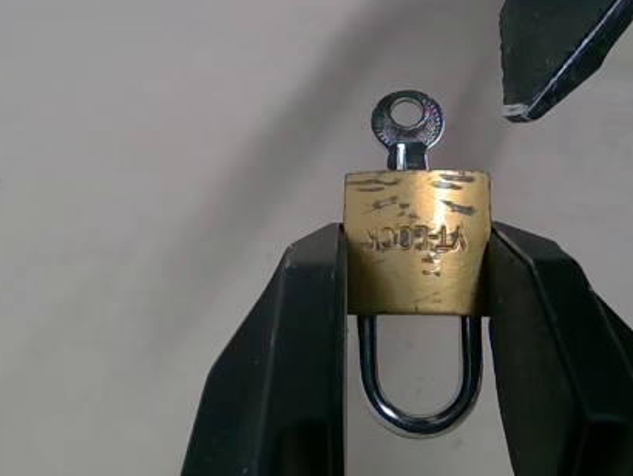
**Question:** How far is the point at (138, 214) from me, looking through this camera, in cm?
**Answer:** 20.9cm

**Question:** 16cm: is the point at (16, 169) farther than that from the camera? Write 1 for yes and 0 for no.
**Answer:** 1

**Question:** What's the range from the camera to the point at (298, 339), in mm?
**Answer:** 73mm

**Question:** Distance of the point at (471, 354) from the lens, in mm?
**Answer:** 96mm

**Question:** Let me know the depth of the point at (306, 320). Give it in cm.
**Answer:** 7.5cm

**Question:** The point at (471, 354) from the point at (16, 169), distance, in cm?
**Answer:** 19.3cm

